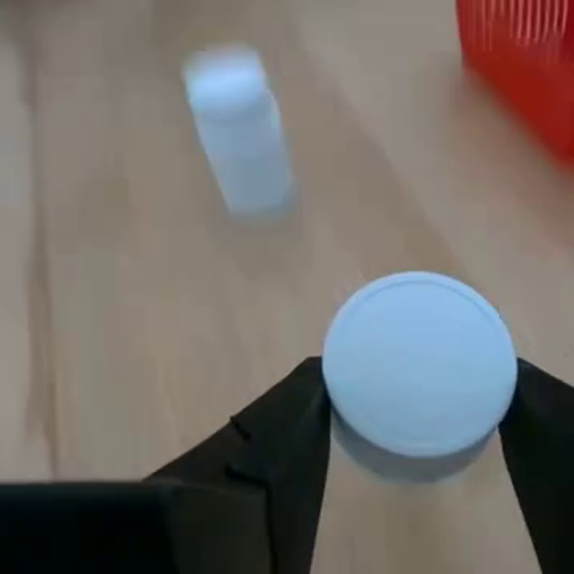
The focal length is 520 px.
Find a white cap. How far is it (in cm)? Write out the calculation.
Position in the image: (418, 365)
Opposite edges: (420, 271), (420, 480)
Apparent span = 480 - 271 = 209 px
Actual span ≈ 3.8 cm
Depth = focal length · actual span / apparent span = 520 · 3.8 / 209 = 9.5 cm
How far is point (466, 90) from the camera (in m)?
0.334
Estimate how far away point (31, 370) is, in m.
0.226
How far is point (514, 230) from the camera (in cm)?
26.0
